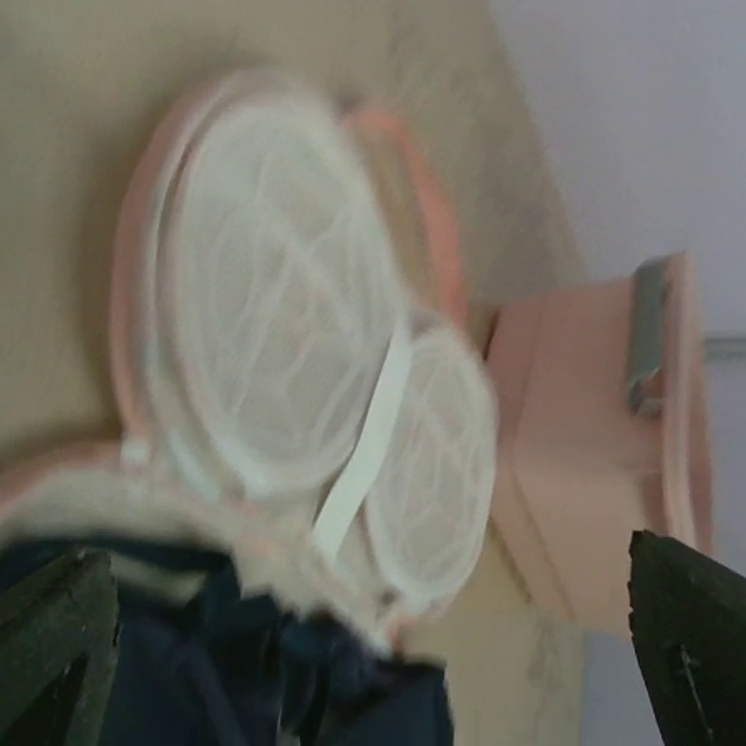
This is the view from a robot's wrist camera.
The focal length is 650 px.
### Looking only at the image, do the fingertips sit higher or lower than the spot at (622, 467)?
lower

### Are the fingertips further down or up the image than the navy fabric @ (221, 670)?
up

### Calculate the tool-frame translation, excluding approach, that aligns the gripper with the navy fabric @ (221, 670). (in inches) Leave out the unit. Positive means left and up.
(2.0, -5.2)

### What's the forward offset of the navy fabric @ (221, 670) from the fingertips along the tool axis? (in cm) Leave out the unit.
8.7

